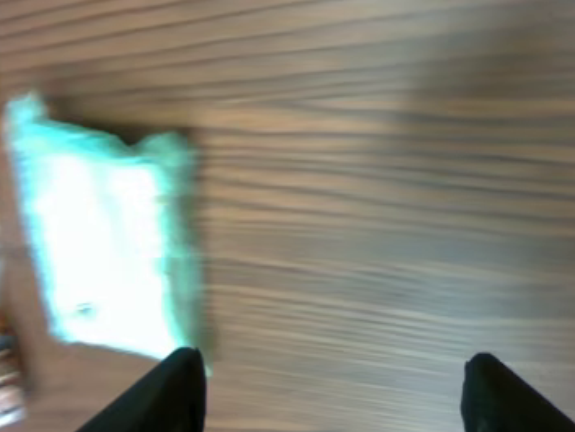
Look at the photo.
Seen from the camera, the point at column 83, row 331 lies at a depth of 0.27 metres.
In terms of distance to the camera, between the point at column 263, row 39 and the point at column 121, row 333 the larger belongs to the point at column 121, row 333.
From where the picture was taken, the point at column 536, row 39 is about 0.16 metres away.
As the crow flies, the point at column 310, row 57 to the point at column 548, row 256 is 0.12 metres.
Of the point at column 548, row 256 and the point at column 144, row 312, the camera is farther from the point at column 144, row 312.
